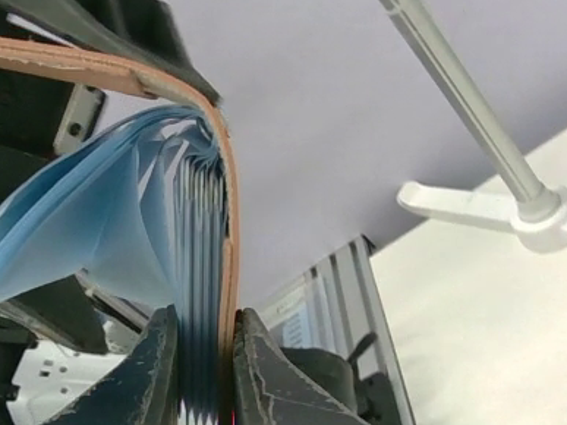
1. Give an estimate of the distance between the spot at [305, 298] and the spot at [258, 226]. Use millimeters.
105
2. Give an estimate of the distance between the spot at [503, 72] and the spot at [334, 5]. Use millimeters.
189
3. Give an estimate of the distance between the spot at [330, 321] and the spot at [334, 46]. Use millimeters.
296
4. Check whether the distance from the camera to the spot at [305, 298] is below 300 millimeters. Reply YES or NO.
NO
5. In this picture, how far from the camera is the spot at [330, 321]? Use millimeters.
717
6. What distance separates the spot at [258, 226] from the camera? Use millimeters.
774
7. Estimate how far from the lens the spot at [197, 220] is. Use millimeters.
134
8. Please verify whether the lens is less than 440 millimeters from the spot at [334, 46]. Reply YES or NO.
NO
